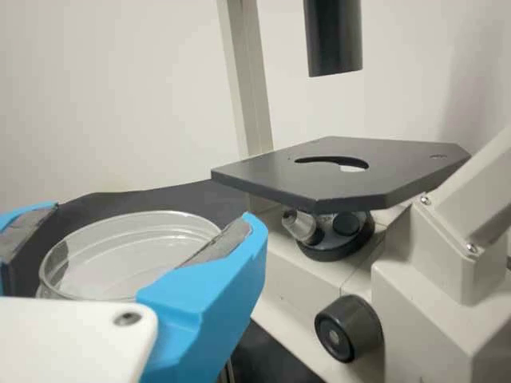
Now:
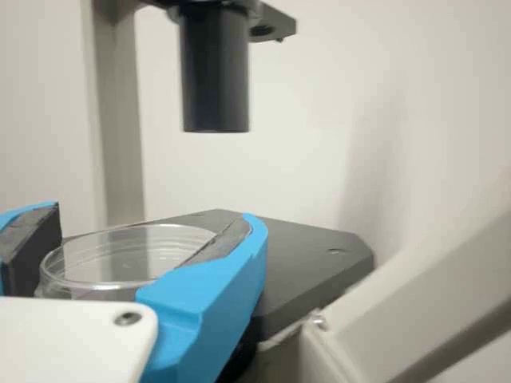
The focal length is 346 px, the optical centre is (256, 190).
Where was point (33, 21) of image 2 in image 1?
[155, 49]
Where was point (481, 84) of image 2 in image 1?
out of view
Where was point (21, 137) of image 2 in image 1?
[151, 144]
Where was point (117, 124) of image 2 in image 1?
[252, 124]
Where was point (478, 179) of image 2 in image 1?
out of view
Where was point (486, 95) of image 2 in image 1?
out of view
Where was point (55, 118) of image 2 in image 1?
[175, 126]
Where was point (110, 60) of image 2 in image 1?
[247, 78]
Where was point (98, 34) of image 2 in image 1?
[240, 62]
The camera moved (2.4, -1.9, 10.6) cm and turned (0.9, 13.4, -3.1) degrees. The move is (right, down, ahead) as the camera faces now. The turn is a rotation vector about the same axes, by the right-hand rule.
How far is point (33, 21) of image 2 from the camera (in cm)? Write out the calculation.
In image 1: (155, 49)
Lens distortion: small
Corrected for the turn = (155, 49) rotated by (-0.9, -13.4, 3.1) degrees = (69, 33)
Shift in x = 69 - 33 = 36 px
Pixels from centre = 69 - 256 = -187 px
Depth = (focal length * move right - pixels from centre * move ahead) / shift = (346 * 2.4 - (-187) * 10.6) / 36 = (830.4 - (-1982.2)) / 36 = 2812.6 / 36 = 78.1 cm
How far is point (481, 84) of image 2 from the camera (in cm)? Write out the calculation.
In image 1: out of view, so can't triangulate
Depth ≈ 33.0 cm
